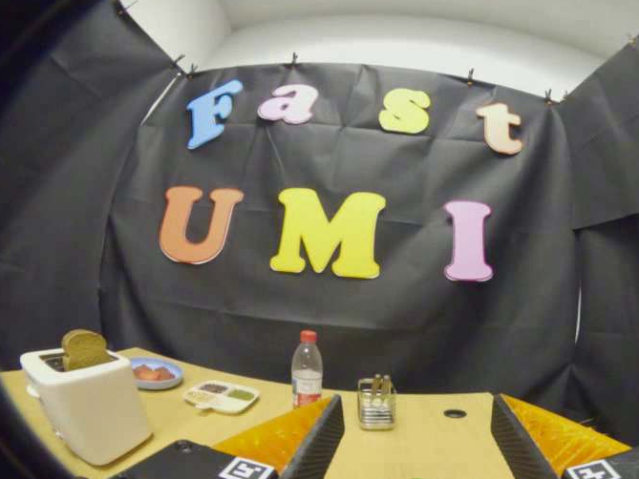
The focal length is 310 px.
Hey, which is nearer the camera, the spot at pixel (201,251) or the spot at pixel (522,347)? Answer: The spot at pixel (522,347)
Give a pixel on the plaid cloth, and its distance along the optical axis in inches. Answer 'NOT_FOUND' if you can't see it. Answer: NOT_FOUND
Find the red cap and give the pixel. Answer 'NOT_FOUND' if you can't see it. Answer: (309,337)
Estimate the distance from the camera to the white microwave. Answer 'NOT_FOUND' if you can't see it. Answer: NOT_FOUND
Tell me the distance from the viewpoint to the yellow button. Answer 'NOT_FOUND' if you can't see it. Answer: NOT_FOUND
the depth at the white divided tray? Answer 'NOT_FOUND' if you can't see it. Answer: About 24.3 in
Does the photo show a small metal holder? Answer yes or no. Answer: Yes
